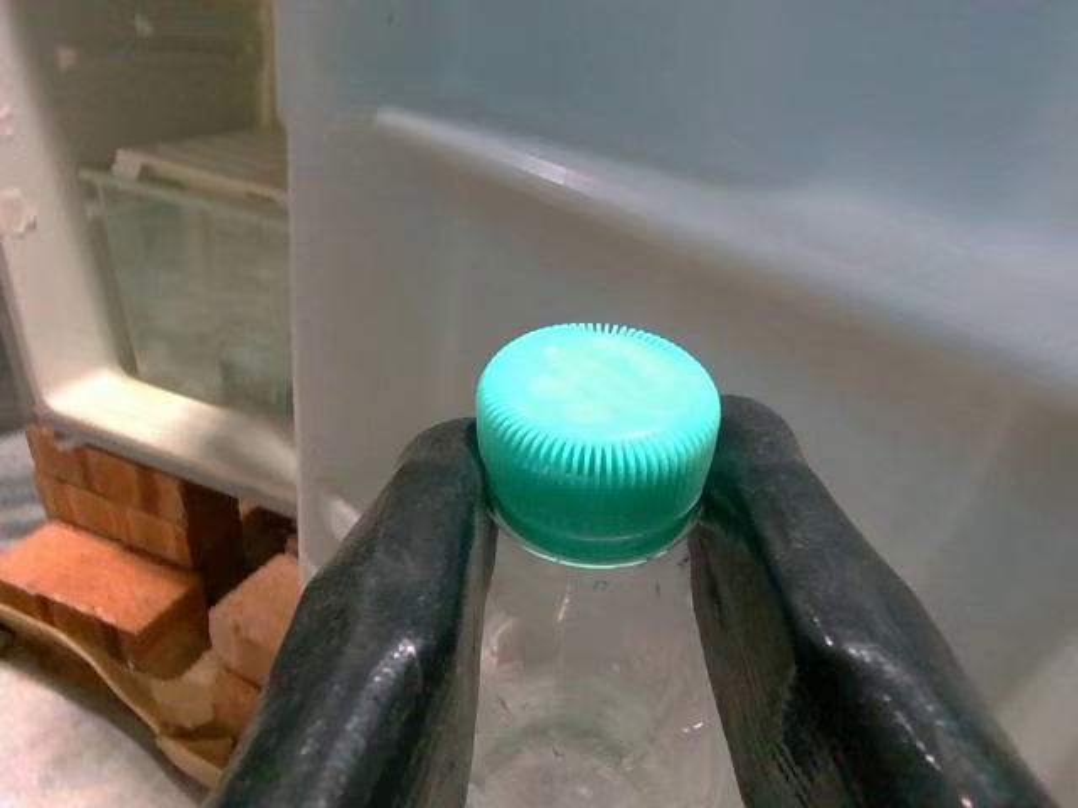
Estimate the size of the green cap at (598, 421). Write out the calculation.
True span ≈ 3.2 cm
Opposite edges: (598, 325), (598, 564)
Span in pixels = 564 − 325 = 239 px
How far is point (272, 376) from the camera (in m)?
0.67
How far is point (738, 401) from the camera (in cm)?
8.9
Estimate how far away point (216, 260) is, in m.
0.62
